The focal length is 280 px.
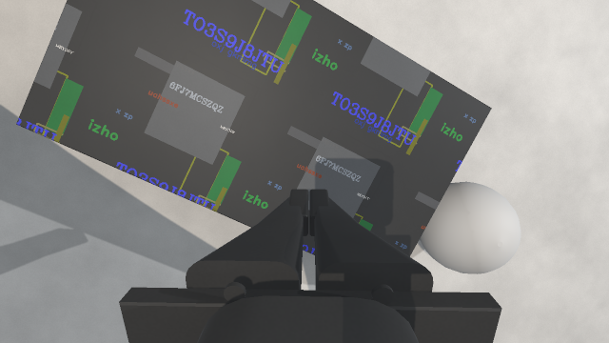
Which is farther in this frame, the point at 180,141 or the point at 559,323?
the point at 559,323

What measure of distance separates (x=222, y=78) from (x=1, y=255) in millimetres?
216

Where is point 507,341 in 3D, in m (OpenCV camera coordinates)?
(0.195, 0.163, 0.272)

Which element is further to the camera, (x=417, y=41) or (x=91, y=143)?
(x=417, y=41)

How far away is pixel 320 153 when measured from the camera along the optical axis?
0.174 metres

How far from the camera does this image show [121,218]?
0.706 ft

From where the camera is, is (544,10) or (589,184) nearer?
(544,10)

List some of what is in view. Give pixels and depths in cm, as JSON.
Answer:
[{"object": "box", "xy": [254, 109], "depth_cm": 16.6}, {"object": "ball", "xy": [472, 230], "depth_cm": 18.1}]

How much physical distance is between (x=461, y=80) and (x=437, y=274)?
0.168m

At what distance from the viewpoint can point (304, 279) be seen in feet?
0.784

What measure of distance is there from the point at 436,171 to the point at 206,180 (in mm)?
144

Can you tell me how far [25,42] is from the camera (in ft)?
0.629

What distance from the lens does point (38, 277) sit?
0.214m

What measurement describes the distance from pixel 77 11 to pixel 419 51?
222 millimetres

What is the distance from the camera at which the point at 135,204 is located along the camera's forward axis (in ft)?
0.705

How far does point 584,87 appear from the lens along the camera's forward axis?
243 millimetres

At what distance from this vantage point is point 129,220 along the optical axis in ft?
0.709

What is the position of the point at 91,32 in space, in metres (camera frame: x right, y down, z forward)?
(-0.113, -0.074, 0.151)
